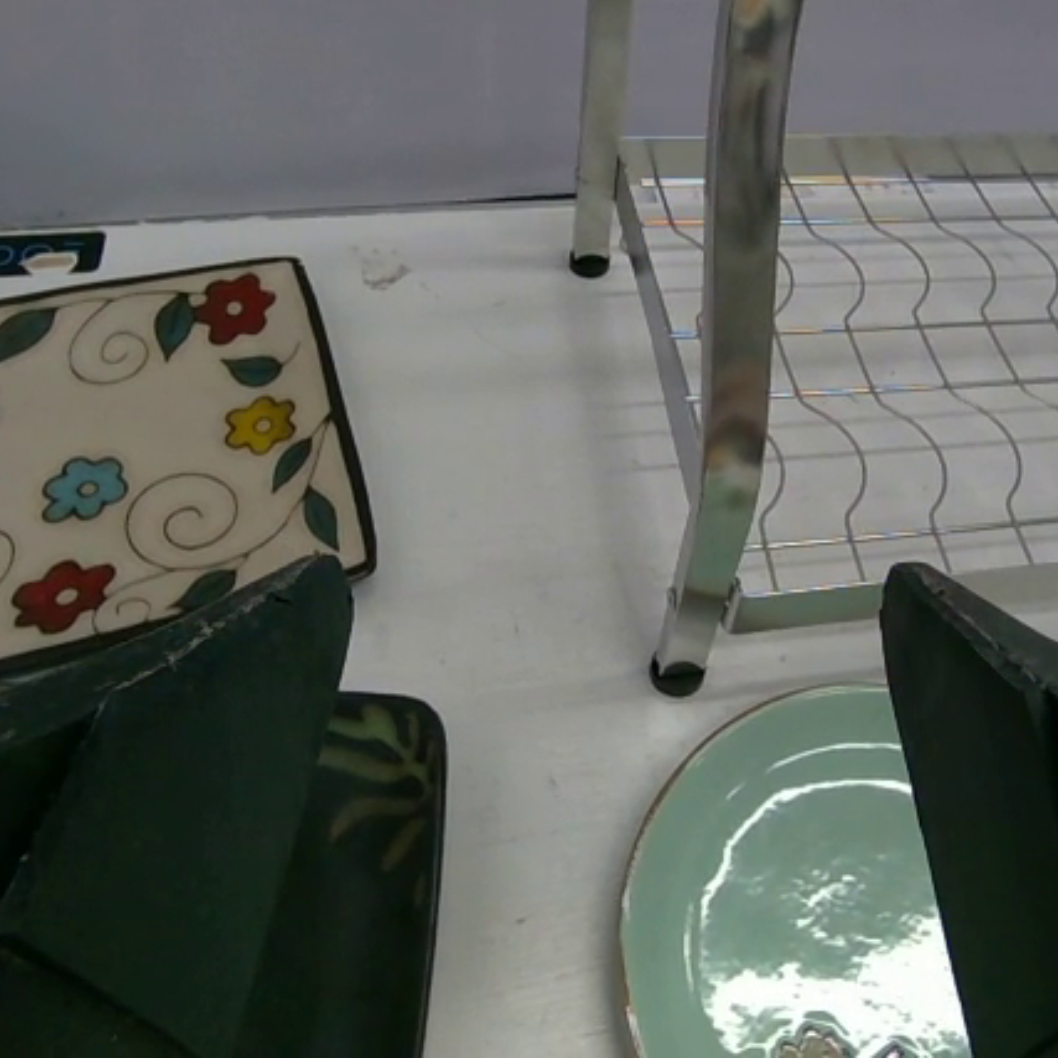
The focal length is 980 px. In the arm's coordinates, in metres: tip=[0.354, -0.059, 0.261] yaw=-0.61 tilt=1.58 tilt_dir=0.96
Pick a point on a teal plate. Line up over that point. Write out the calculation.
Teal plate: pixel (781, 935)
Spot straight below the gripper: (551, 972)
Offset right in the image ~ 0.083 m
Offset up in the image ~ 0.014 m
Image right, in the arm's axes = (cos(yaw), sin(yaw)) = (cos(-0.61), sin(-0.61)) = (0.820, -0.573)
Image up, in the arm's axes = (-sin(yaw), cos(yaw)) = (0.573, 0.820)
Move = offset right * image right + offset up * image up = 0.083 * (0.820, -0.573) + 0.014 * (0.573, 0.820) = (0.076, -0.036) m
Goal = tip + move = (0.354, -0.059) + (0.076, -0.036) = (0.430, -0.095) m
Distance to move = sqrt(0.076**2 + (-0.036)**2) = 0.084 m
Lined up before the move (within 0.02 m)? 0.084 >= 0.02, so no
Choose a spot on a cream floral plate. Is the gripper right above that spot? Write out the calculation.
Cream floral plate: pixel (110, 452)
Spot straight below the gripper: (551, 972)
Offset right in the image ~ -0.217 m
Offset up in the image ~ 0.208 m
Image right, in the arm's axes = (cos(yaw), sin(yaw)) = (cos(-0.61), sin(-0.61)) = (0.820, -0.573)
Image up, in the arm's axes = (-sin(yaw), cos(yaw)) = (0.573, 0.820)
Move = offset right * image right + offset up * image up = -0.217 * (0.820, -0.573) + 0.208 * (0.573, 0.820) = (-0.059, 0.295) m
Goal = tip + move = (0.354, -0.059) + (-0.059, 0.295) = (0.295, 0.236) m
Distance to move = sqrt((-0.059)**2 + 0.295**2) = 0.301 m
Lined up (within 0.02 m)? 0.301 >= 0.02, so no
